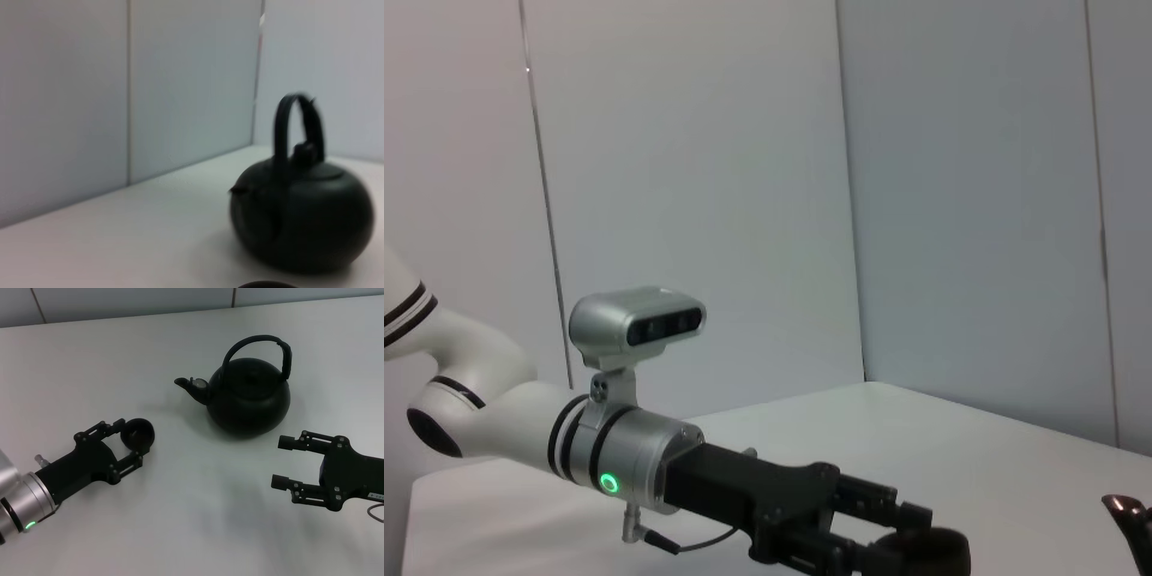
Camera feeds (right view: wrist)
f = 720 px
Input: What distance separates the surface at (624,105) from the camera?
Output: Approximately 875 millimeters.
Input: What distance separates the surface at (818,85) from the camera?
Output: Approximately 984 millimeters.
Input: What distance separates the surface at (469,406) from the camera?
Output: Approximately 489 millimeters.
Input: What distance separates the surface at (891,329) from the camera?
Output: Approximately 987 millimeters.
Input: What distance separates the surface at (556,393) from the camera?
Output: Approximately 484 millimeters.
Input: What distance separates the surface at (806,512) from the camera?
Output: Approximately 387 millimeters.
